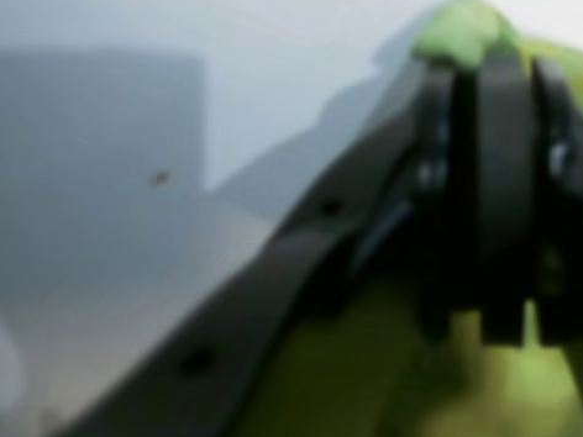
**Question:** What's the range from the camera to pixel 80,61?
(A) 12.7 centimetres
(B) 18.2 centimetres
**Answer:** (A) 12.7 centimetres

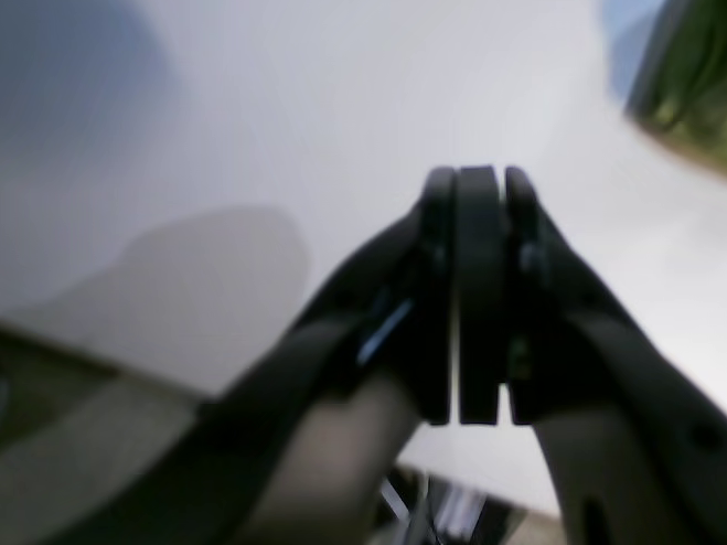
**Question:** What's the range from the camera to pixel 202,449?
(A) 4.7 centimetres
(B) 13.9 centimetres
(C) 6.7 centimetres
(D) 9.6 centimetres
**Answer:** (C) 6.7 centimetres

